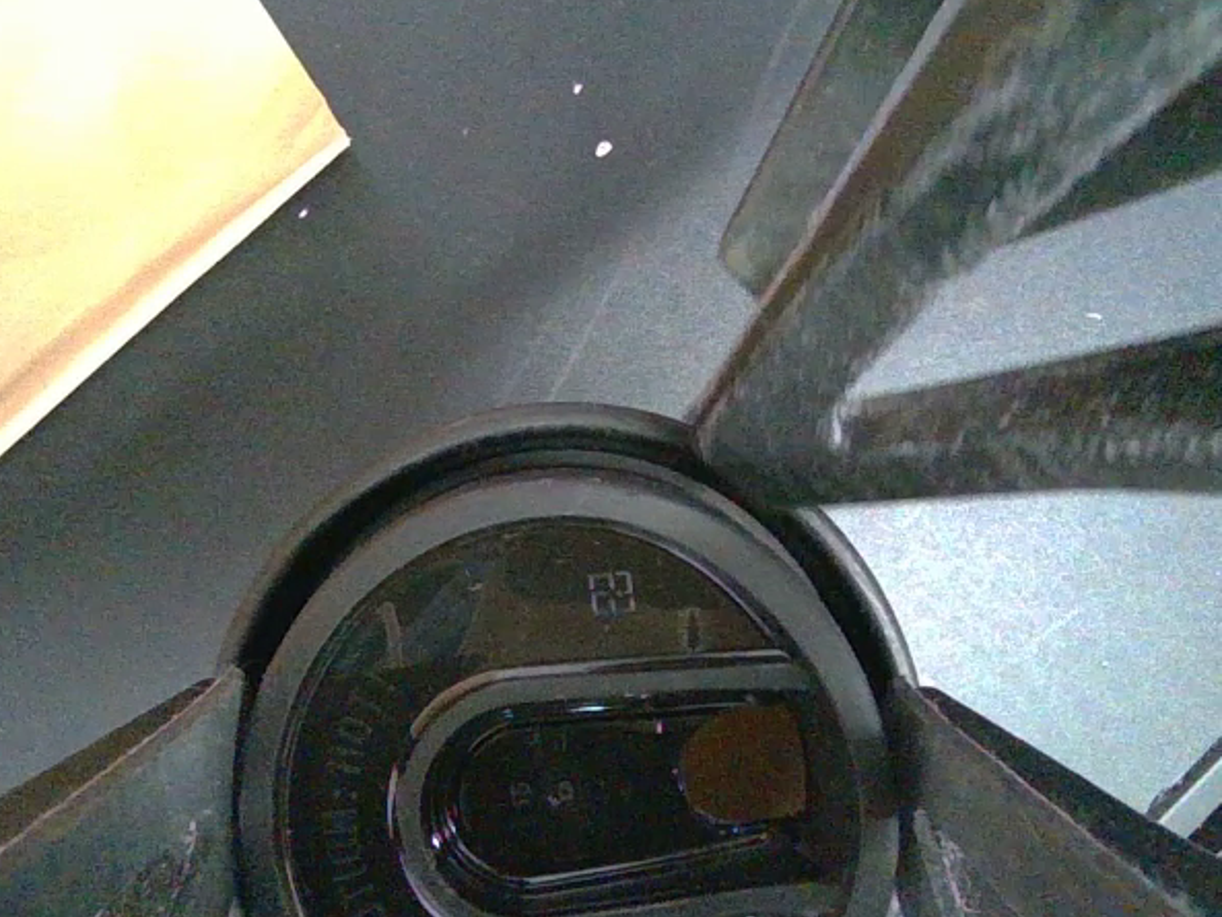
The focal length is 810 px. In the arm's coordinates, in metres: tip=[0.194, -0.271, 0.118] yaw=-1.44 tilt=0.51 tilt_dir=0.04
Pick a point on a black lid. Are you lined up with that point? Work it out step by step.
Black lid: pixel (563, 753)
Spot straight below the gripper: (571, 726)
Offset right in the picture ≈ 0.000 m
Offset up in the picture ≈ -0.002 m
Picture right, in the arm's axes = (cos(yaw), sin(yaw)) = (cos(-1.44), sin(-1.44)) = (0.130, -0.991)
Picture up, in the arm's axes = (-sin(yaw), cos(yaw)) = (0.991, 0.130)
Move = offset right × picture right + offset up × picture up = 0.000 × (0.130, -0.991) + (-0.002) × (0.991, 0.130) = (-0.002, 0.000) m
Goal = tip + move = (0.194, -0.271) + (-0.002, 0.000) = (0.192, -0.271) m
Length of the move = √((-0.002)² + 0.000²) = 0.002 m
Lined up (within 0.02 m)? 0.002 < 0.02, so yes
